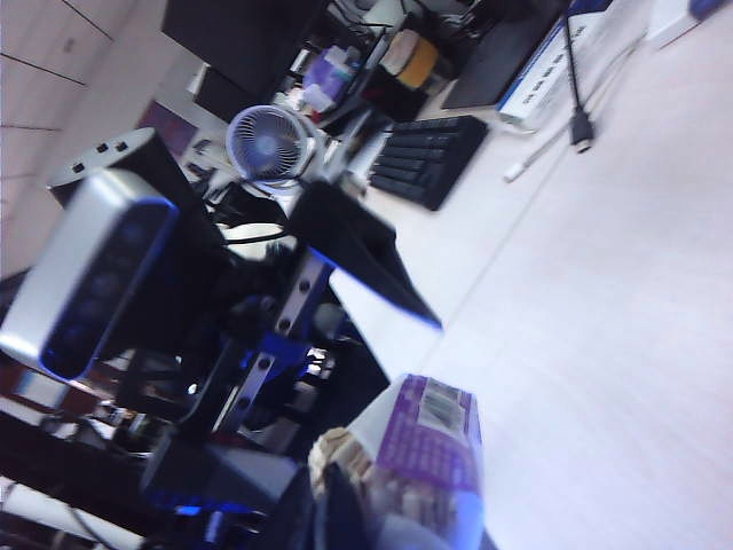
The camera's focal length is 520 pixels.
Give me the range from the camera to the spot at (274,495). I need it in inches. 8.0 in
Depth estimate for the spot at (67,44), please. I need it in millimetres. 4537 mm
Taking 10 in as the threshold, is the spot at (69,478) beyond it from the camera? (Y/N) Y
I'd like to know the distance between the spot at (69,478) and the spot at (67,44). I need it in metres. 5.193 m
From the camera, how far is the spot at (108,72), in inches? 193.6 in
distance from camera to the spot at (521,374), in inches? 15.6 in
